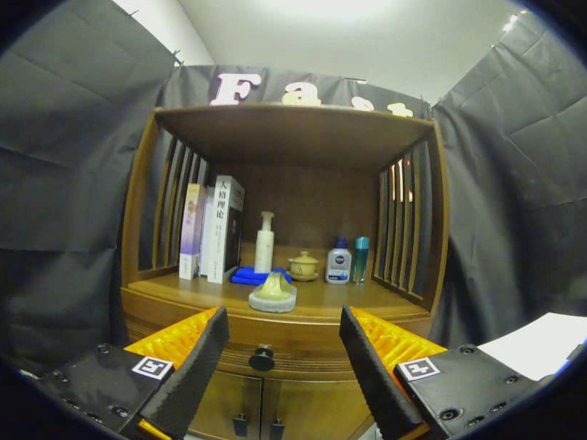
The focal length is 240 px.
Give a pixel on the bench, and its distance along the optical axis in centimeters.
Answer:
(328,301), 41.8 centimeters

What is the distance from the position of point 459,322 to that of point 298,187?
3.261 ft

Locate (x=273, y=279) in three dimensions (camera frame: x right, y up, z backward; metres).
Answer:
(-0.032, -0.109, -0.364)

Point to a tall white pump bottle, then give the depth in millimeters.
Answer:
(264, 243), 571 millimeters

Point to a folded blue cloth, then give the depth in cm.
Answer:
[250,276], 50.6 cm

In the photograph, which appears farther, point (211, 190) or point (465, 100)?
point (465, 100)

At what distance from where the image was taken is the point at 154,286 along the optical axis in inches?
14.59

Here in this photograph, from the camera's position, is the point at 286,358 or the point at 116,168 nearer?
the point at 286,358

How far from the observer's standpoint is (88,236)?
64.7cm

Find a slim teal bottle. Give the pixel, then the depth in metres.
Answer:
(361, 259), 0.582 metres

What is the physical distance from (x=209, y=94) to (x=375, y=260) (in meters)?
1.401

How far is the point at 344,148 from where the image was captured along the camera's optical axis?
52.8 cm

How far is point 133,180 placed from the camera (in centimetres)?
34.3

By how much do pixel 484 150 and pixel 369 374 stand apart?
1.374 meters

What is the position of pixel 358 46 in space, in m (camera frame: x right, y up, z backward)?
(0.726, 2.198, -1.848)

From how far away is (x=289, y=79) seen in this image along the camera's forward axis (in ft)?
4.314

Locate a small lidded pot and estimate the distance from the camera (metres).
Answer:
(303, 265), 0.571 metres

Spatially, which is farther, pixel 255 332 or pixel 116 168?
pixel 116 168

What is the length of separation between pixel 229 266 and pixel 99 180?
2.361 feet

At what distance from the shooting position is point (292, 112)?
0.382 m

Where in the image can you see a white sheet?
(545,344)

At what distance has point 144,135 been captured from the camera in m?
0.353

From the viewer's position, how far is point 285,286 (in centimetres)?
38.3
